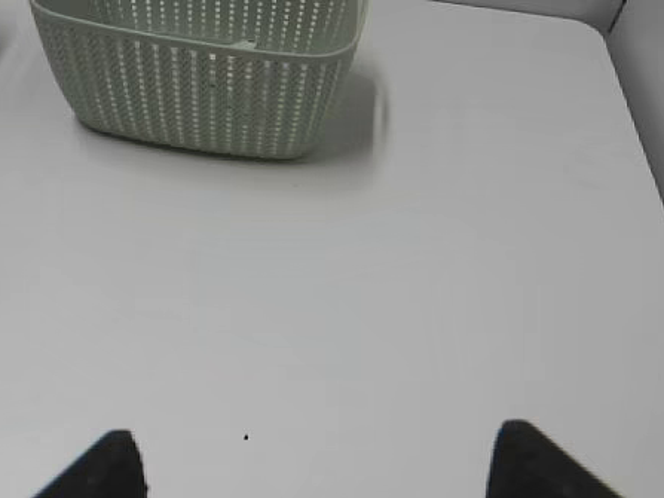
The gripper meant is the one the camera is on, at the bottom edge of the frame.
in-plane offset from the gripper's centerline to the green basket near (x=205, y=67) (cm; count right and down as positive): (-6.1, -3.5)
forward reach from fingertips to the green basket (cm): 35.8
